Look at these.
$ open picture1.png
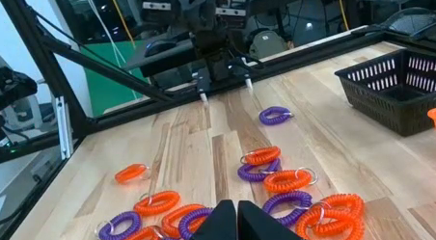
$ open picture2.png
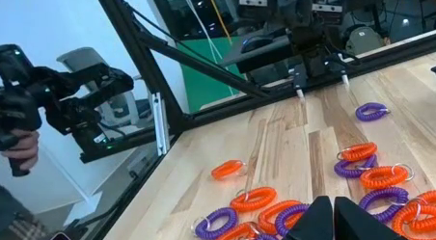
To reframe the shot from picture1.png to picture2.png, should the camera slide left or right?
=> Left.
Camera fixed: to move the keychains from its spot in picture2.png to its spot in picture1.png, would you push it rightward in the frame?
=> No.
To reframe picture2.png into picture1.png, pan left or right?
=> Right.
